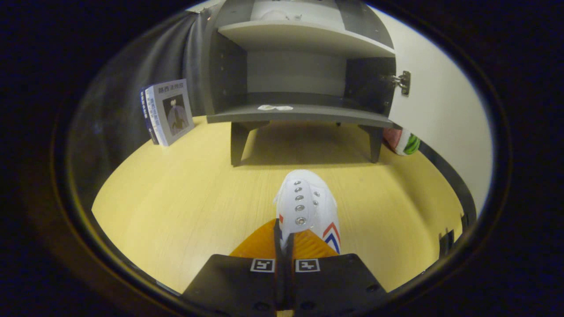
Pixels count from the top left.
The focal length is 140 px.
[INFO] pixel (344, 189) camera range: 23.6 cm
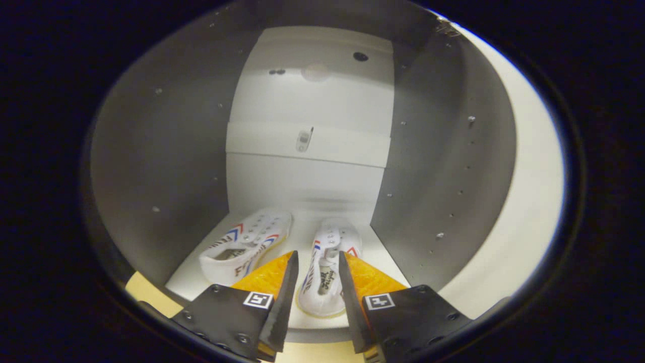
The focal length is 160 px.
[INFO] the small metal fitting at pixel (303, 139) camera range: 31.1 cm
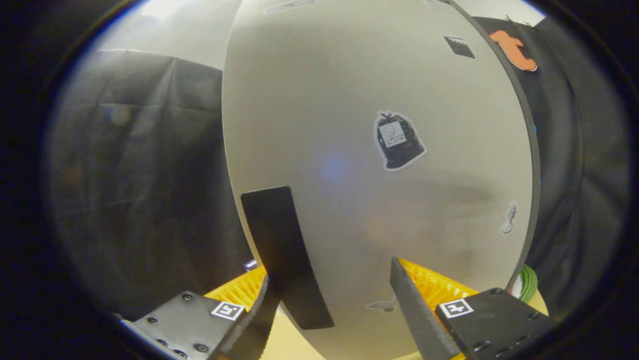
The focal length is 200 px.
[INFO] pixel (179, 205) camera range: 57.5 cm
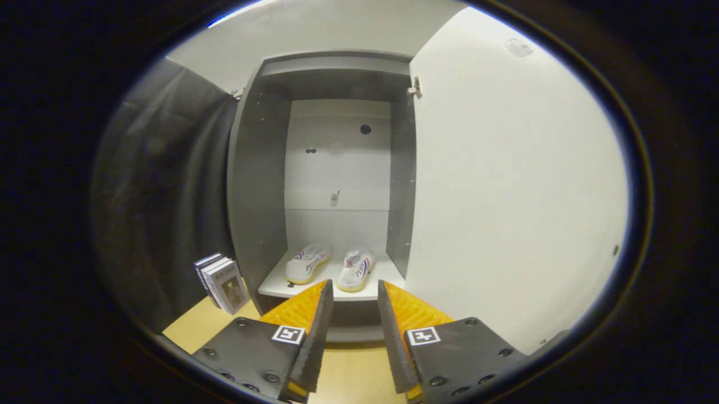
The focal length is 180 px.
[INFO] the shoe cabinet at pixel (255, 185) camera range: 36.7 cm
